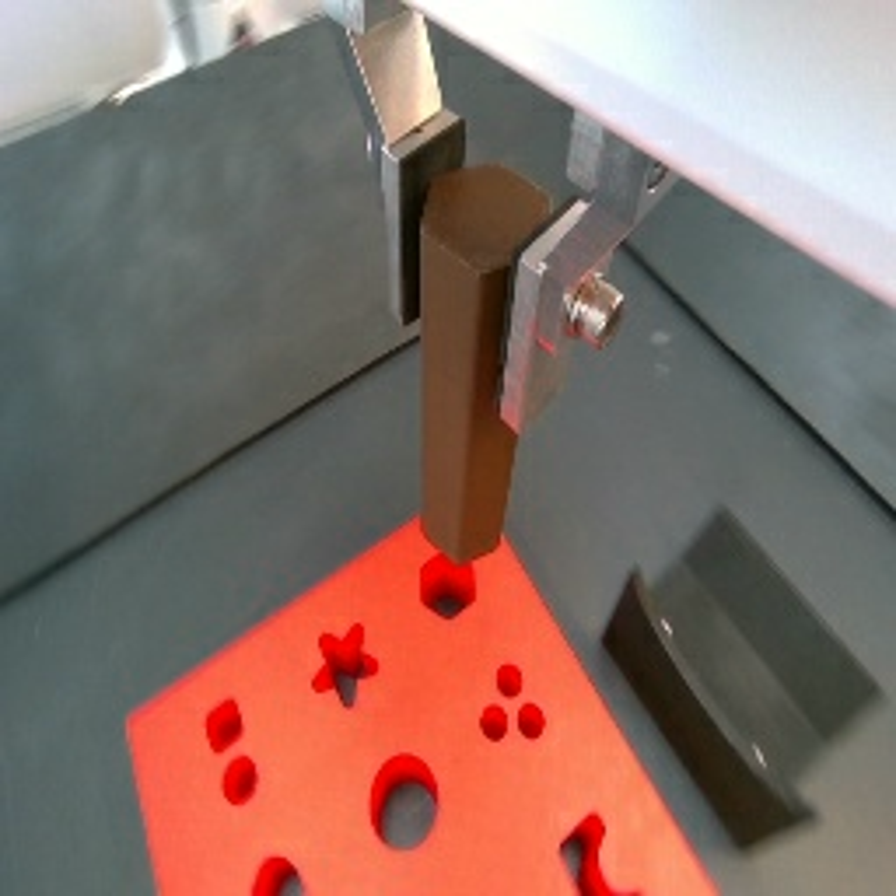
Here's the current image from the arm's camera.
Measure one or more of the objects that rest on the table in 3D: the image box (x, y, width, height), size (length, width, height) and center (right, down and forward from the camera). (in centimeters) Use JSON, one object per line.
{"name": "black curved bracket", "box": [602, 511, 276, 336], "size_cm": [11.3, 10.7, 6.5], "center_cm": [17.6, 9.5, 33.1]}

